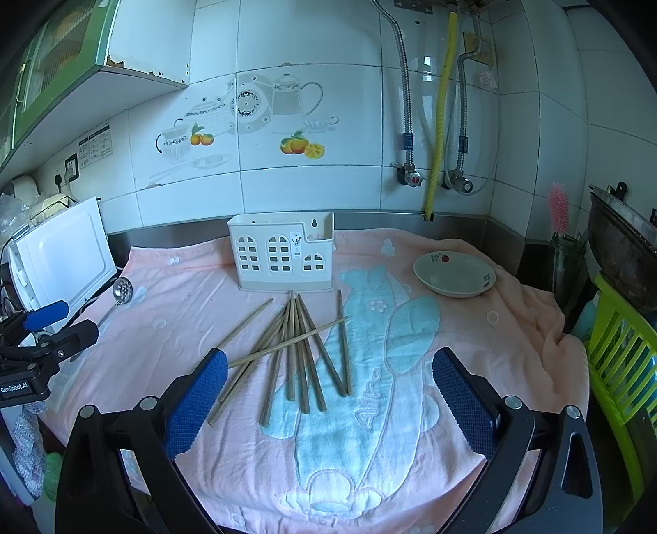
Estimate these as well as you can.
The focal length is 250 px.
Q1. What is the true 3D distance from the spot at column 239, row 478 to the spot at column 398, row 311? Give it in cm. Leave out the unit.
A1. 35.5

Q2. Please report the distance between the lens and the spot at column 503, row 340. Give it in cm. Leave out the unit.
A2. 33.2

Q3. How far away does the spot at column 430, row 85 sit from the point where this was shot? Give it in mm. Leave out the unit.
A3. 423

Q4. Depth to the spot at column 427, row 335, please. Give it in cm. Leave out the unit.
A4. 37.1

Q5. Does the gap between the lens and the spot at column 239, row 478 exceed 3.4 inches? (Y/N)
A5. Y

